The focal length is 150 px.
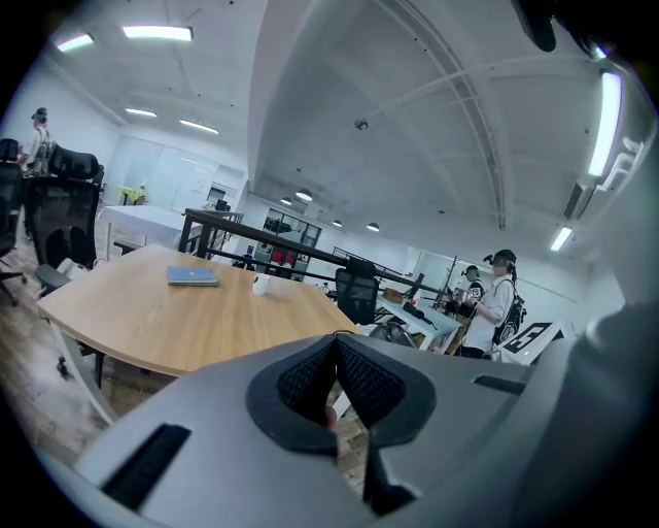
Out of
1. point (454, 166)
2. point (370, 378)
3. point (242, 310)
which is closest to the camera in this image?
point (370, 378)

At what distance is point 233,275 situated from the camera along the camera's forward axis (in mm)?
787

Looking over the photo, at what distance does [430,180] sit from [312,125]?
300.2 centimetres

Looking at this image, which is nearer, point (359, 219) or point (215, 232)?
point (215, 232)

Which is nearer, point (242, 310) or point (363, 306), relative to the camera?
point (242, 310)

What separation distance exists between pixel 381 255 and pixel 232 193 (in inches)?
236.53

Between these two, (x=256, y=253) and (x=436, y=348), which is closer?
(x=436, y=348)

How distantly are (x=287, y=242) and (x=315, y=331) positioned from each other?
781 mm

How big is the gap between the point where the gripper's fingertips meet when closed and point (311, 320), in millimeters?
618

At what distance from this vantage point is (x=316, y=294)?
1.033 meters

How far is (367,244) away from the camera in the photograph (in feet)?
21.782

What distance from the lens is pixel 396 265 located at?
6.124 metres

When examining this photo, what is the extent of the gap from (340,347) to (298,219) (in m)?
6.892

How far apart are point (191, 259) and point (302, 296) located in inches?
27.63

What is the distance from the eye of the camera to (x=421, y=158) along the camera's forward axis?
8.611ft

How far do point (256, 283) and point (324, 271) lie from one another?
631.4cm

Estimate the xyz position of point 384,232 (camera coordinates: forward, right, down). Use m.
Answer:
(6.542, 2.375, -1.249)

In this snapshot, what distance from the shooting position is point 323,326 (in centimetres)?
66.6

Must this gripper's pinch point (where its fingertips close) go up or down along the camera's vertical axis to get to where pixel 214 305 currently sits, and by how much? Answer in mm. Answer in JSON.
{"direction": "down", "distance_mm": 110}

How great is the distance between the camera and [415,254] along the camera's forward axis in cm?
588.7

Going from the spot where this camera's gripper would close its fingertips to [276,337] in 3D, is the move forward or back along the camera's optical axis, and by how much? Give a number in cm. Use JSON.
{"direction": "forward", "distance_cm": 36.6}

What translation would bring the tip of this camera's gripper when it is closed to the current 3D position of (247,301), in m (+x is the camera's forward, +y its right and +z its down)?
(0.501, -0.363, 0.121)

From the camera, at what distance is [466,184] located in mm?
2699

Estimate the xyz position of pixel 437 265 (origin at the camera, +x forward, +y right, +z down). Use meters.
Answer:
(5.265, 4.078, 0.174)

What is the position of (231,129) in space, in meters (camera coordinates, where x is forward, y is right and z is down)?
(2.788, -2.477, -3.291)

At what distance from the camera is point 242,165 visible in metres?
3.978

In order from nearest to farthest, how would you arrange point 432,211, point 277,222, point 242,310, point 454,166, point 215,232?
point 242,310, point 215,232, point 454,166, point 432,211, point 277,222
